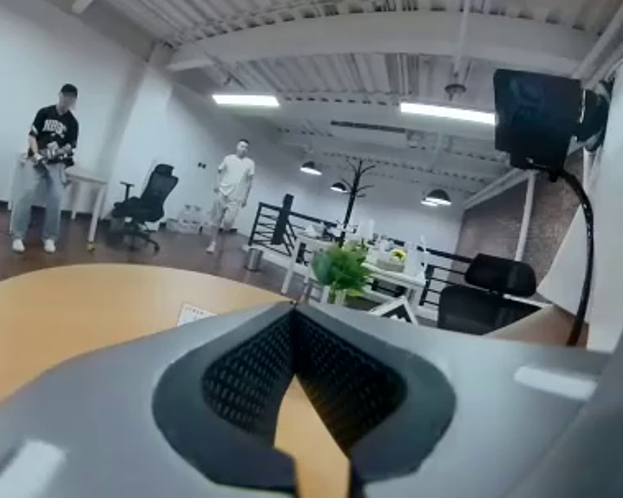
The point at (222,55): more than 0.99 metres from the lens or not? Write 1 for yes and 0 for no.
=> 1
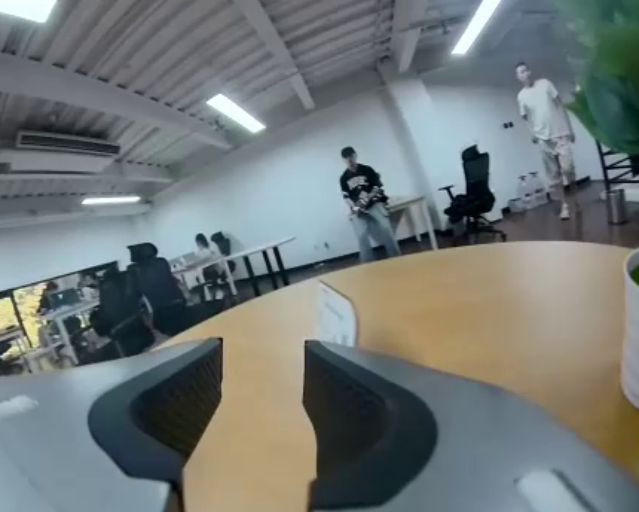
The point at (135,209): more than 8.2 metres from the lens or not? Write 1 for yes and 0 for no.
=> 0
